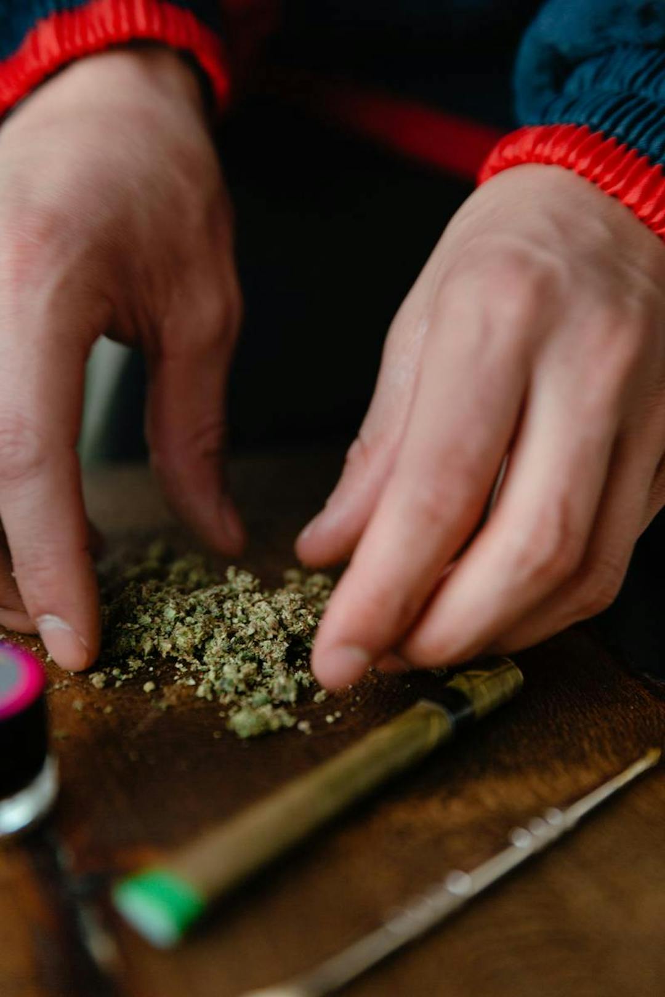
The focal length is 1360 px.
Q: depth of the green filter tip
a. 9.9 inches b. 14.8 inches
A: a. 9.9 inches
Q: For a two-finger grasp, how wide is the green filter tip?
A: 0.6 inches
